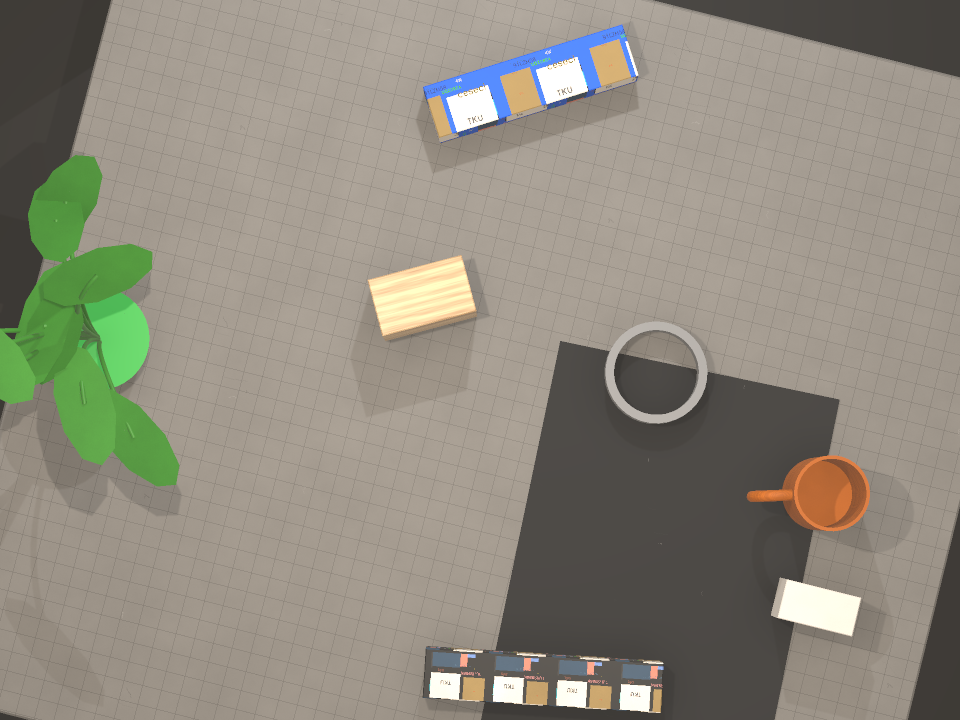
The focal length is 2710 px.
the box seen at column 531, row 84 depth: 2.4 meters
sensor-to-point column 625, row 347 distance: 2.5 meters
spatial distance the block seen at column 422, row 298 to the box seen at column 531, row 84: 0.2 meters
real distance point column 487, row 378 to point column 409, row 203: 0.2 meters
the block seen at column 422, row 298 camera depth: 2.4 meters
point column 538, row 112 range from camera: 2.5 meters
